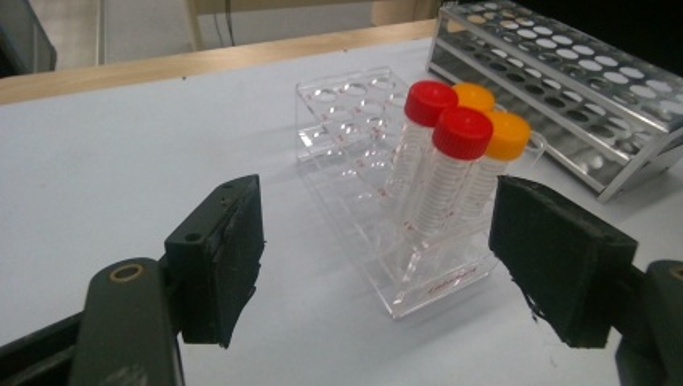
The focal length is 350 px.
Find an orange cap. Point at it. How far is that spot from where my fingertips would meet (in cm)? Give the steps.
Where the fingertips would meet: at (372, 199), depth ≈ 11.2 cm
Orange cap: at (506, 145), depth ≈ 13.7 cm
Ahead = object depth − fingertip depth = 13.7 − 11.2 = 2.5 cm
Right of the fingertips ≈ 5.5 cm
Down from the fingertips ≈ -2.1 cm
Distance = √(ahead² + right² + down²) = √(2.5² + 5.5² + (-2.1)²) = 6.4 cm
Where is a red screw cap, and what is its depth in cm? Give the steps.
Location: (432, 97)
Edges: (409, 118), (445, 85)
Apparent span = √((445 − 409)² + (118 − 85)²) = 49 px
Physical span ≈ 2.1 cm
Depth = focal length × physical span ÷ apparent span = 350 × 2.1 ÷ 49 = 15.0 cm
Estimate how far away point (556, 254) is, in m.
0.077
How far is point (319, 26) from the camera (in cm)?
227.8
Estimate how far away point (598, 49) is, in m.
0.326
